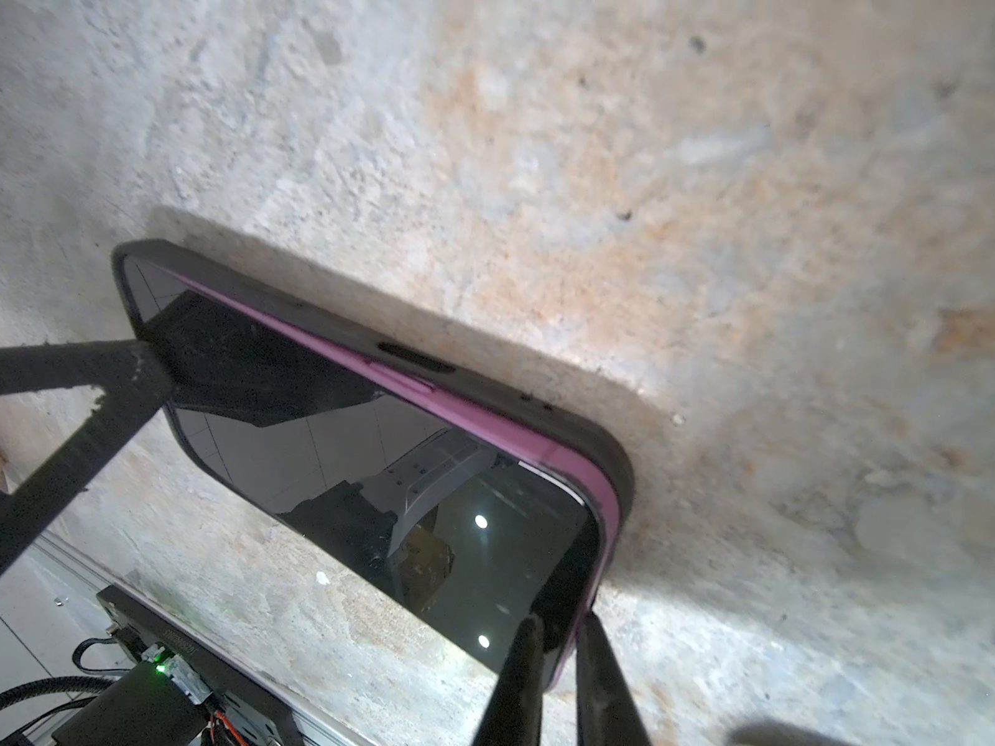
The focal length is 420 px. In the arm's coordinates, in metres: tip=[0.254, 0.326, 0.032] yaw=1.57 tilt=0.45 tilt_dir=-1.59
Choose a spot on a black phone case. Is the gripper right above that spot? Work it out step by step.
Black phone case: at (354, 335)
Going straight down, the gripper lands at: (557, 618)
Error right in the picture ≈ -0.053 m
Error up in the picture ≈ 0.057 m
Picture right, in the arm's axes = (cos(yaw), sin(yaw)) = (cos(1.57), sin(1.57)) = (0.001, 1.000)
Picture up, in the arm's axes = (-sin(yaw), cos(yaw)) = (-1.000, 0.001)
Move = error right × picture right + error up × picture up = -0.053 × (0.001, 1.000) + 0.057 × (-1.000, 0.001) = (-0.057, -0.053) m
Goal = tip + move = (0.254, 0.326) + (-0.057, -0.053) = (0.197, 0.273) m
Distance to move = √((-0.057)² + (-0.053)²) = 0.078 m
Lined up (within 0.02 m)? 0.078 ≥ 0.02, so no
